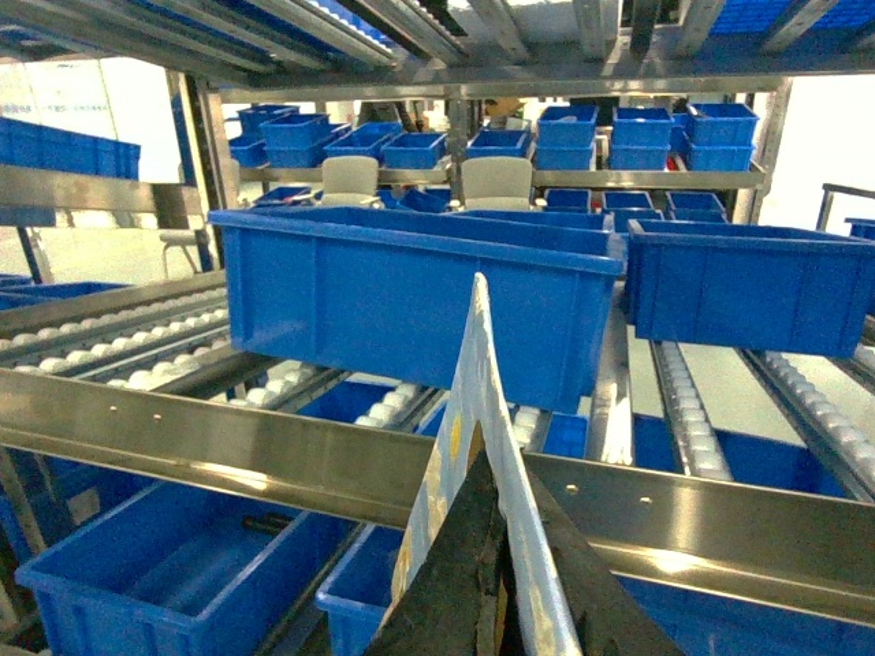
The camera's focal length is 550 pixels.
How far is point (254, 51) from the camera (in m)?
1.19
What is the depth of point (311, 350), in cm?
66.2
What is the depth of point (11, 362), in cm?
79.9
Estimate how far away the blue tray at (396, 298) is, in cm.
63.6
